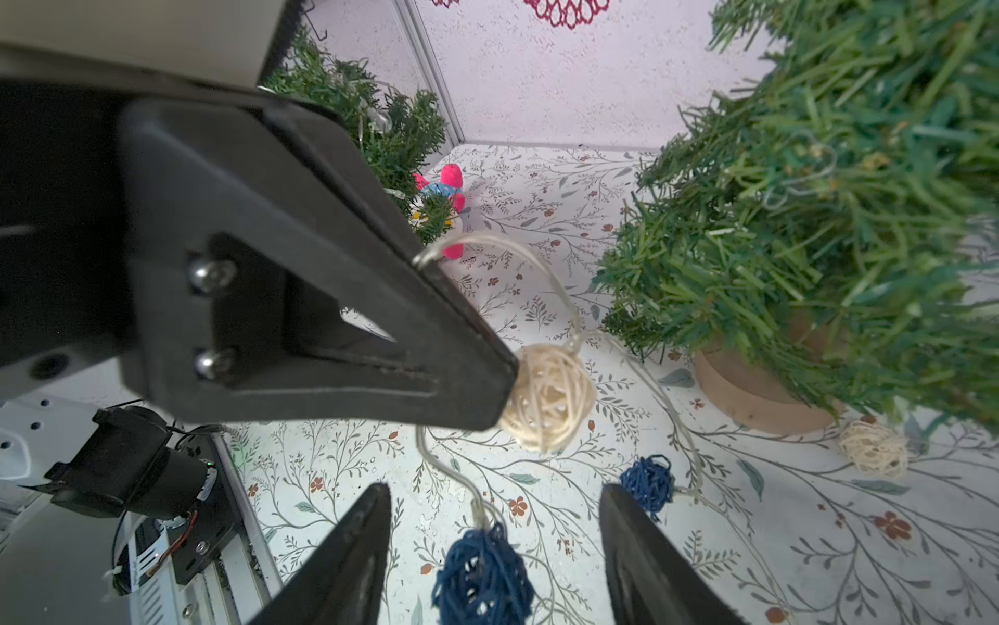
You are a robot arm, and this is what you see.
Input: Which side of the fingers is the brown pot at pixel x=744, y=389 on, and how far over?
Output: right by 18.3 centimetres
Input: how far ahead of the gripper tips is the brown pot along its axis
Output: 14.4 centimetres
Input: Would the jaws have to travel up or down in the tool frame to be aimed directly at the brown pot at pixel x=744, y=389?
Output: down
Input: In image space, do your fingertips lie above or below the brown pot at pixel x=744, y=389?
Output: below
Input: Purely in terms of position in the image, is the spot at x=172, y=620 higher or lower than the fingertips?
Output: lower
